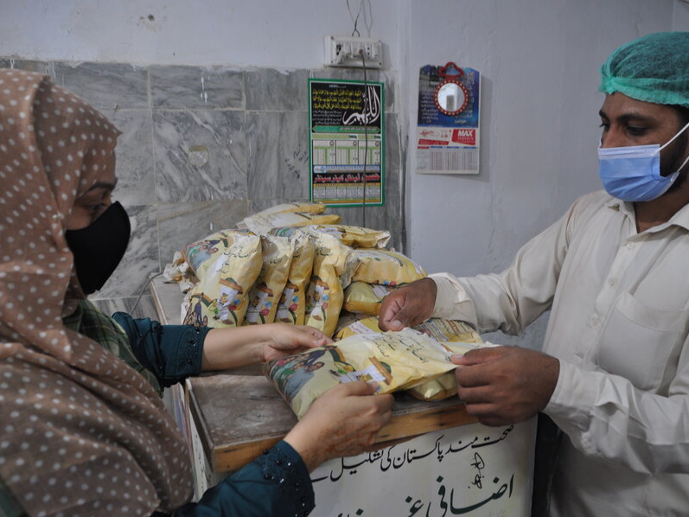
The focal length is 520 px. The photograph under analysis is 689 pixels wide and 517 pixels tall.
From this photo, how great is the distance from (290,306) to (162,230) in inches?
48.2

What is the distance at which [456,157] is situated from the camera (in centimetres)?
294

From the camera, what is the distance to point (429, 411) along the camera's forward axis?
41.1 inches

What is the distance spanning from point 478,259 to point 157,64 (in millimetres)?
2028

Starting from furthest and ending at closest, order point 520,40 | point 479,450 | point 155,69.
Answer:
point 520,40
point 155,69
point 479,450

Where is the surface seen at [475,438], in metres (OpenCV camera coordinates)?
(0.29, 0.39, 1.13)

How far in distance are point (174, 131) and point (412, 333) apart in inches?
70.9

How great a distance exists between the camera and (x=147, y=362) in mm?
1291

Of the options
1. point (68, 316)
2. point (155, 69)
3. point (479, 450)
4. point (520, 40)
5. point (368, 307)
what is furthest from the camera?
point (520, 40)

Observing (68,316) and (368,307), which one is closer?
(68,316)

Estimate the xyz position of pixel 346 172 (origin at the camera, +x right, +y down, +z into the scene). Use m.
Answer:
(0.01, -0.46, 2.81)

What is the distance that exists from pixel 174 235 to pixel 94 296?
463 mm

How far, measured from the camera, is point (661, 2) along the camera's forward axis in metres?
3.39

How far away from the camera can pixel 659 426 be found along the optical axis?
38.4 inches

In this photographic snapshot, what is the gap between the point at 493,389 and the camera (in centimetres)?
99

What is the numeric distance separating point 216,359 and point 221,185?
1499 mm

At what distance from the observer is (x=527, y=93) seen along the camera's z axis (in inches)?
121

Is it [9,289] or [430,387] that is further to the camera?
[430,387]

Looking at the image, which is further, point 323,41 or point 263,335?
point 323,41

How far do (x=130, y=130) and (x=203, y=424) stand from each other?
1853 millimetres

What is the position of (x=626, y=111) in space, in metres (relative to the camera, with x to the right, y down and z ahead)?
(0.69, -0.36, 1.26)

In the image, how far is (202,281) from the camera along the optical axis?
167 centimetres

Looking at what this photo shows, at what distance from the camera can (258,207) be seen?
2.71 meters
